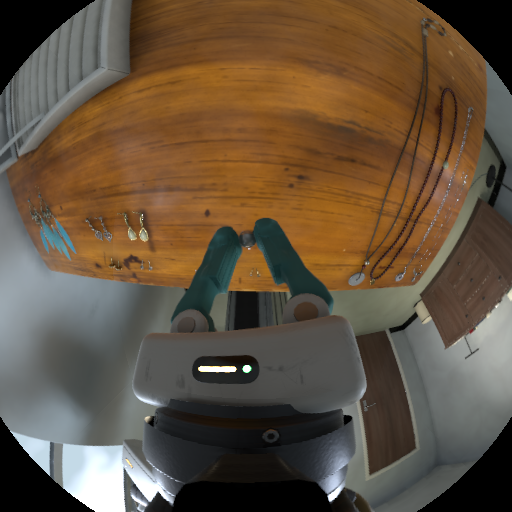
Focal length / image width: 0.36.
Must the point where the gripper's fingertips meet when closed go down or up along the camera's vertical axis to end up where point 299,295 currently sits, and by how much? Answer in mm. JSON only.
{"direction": "down", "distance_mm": 29}

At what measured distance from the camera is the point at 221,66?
0.082 metres

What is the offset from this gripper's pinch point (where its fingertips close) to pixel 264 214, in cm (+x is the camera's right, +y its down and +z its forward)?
(1.4, -2.6, 4.9)

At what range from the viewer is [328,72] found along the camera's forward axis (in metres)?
0.082

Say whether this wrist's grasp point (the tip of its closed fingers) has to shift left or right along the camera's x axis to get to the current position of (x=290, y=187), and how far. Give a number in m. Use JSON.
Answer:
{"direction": "right", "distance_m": 0.036}

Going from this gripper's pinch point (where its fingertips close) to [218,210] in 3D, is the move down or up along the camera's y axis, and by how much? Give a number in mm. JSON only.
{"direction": "up", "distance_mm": 29}

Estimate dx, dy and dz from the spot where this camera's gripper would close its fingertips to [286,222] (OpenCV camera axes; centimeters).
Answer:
(3.6, -1.9, 5.5)

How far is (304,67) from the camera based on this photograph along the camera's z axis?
8.2 cm

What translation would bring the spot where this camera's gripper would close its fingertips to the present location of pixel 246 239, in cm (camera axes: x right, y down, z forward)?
(0.0, 0.3, -0.9)

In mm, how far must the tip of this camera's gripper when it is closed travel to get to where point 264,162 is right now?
67

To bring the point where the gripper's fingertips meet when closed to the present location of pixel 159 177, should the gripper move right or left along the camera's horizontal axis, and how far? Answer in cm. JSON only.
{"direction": "left", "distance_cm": 8.3}

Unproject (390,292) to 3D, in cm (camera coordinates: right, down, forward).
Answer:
(137.6, 37.3, 148.4)

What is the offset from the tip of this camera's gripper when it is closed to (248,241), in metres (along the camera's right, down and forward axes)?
(0.001, 0.005, -0.008)

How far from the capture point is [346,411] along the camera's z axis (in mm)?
1323

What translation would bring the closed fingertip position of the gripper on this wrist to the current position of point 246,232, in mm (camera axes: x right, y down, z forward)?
(0, -1, -7)

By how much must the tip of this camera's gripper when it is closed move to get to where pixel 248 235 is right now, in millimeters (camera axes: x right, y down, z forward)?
(1, 1, -8)

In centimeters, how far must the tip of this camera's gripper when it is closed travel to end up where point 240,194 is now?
5.5
